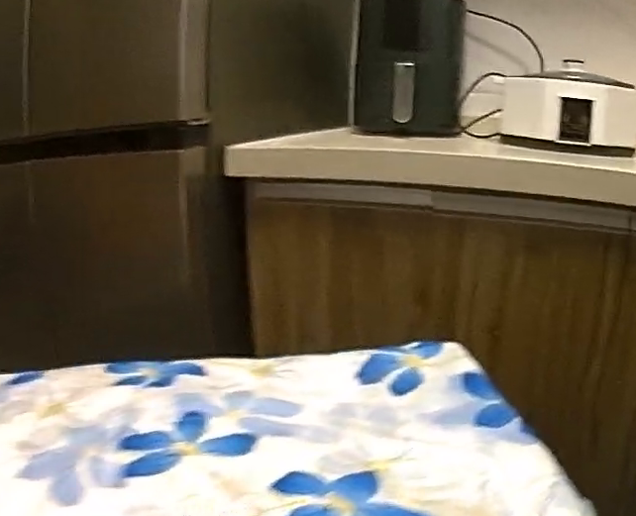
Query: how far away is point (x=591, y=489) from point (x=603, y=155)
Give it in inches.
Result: 23.6in
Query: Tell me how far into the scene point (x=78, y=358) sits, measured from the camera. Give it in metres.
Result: 1.089m
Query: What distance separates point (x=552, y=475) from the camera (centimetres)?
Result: 36.5cm
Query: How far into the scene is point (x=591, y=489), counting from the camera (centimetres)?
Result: 89.8cm
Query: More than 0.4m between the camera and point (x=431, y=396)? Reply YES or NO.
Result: YES
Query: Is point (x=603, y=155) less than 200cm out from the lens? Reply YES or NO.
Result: YES
